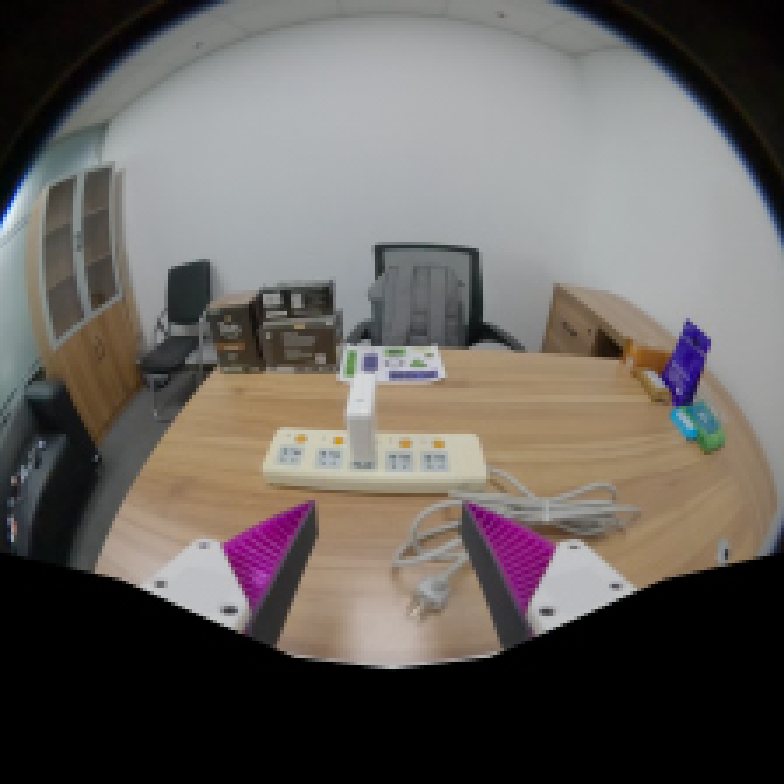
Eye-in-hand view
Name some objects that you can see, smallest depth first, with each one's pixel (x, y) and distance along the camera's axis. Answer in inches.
1. white power strip: [201, 579]; 2.6 in
2. white power strip: [575, 582]; 2.6 in
3. white charger: [362, 390]; 12.9 in
4. white power strip: [295, 456]; 13.7 in
5. dark cardboard box: [292, 299]; 19.0 in
6. dark cardboard box: [236, 320]; 19.3 in
7. dark cardboard box: [302, 344]; 20.7 in
8. gray backpack: [414, 306]; 38.4 in
9. wooden cabinet: [579, 323]; 42.1 in
10. black office chair: [463, 264]; 42.1 in
11. black office chair: [187, 285]; 56.9 in

